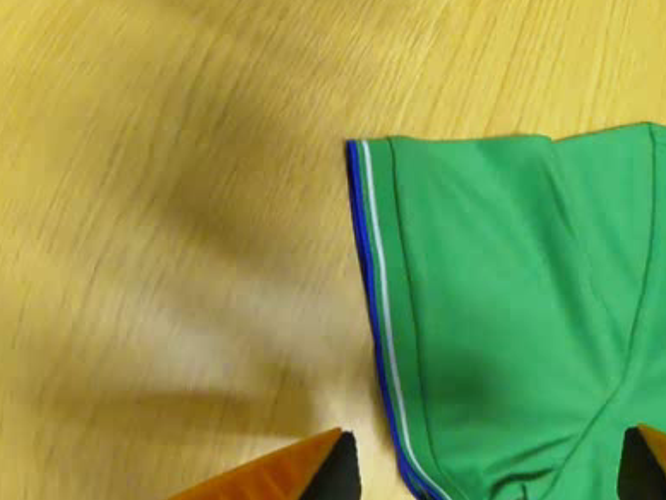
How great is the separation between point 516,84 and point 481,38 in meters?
0.03

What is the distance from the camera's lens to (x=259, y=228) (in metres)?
0.21

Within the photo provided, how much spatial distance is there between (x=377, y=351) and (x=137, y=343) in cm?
9.4

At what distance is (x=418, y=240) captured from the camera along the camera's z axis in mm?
215

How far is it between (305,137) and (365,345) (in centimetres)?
9.5

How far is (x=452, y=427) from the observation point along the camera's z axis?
21.3 centimetres

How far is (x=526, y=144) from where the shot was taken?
226 millimetres

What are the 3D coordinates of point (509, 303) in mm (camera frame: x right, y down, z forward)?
(74, 27, 222)

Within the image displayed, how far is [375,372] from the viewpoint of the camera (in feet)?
0.70

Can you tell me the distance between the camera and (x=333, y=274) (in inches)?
8.41

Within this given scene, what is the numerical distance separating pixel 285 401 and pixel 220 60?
0.15m

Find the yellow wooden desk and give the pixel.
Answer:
[16, 161]

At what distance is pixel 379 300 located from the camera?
0.697 feet

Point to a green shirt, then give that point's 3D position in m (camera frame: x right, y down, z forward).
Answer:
(596, 333), at (0.118, 0.045, 0.227)

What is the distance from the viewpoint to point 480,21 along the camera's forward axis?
0.756ft

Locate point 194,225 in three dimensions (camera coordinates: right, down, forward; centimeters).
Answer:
(-5.3, -1.0, 20.4)
